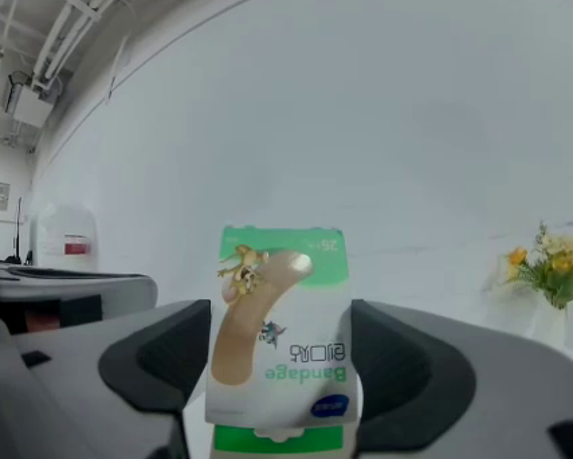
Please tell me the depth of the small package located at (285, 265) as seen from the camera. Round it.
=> It's roughly 10 cm from the lens.
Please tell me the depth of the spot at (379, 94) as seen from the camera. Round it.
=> It's roughly 39 cm from the lens.
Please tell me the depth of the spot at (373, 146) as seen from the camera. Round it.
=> It's roughly 40 cm from the lens.
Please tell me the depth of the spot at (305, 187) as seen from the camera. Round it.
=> It's roughly 45 cm from the lens.
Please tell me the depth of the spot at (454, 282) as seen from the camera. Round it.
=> It's roughly 34 cm from the lens.
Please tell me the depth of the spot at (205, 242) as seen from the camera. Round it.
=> It's roughly 53 cm from the lens.
